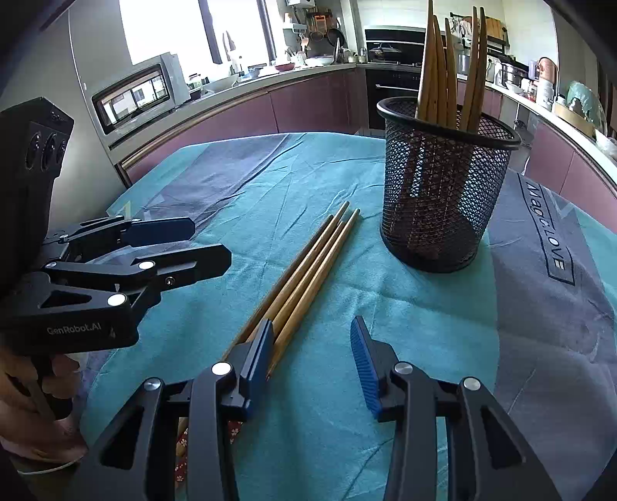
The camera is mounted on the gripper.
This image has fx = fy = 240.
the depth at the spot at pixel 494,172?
0.087 m
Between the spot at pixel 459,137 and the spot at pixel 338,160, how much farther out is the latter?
0.171 m
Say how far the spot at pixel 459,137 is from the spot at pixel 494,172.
0.034 m
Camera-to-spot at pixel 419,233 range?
0.131 m
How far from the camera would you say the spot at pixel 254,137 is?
0.330 m
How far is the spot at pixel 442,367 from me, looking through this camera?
0.102 m
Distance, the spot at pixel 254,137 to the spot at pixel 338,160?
0.171 m
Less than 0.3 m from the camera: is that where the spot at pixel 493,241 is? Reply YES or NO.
YES
